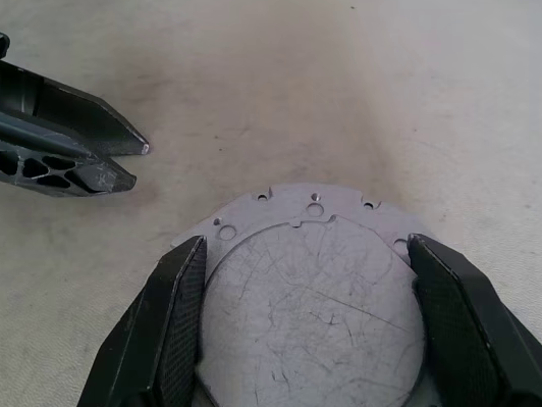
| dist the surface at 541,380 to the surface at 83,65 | 240mm |
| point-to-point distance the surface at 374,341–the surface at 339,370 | 10mm |
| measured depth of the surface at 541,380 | 63mm |
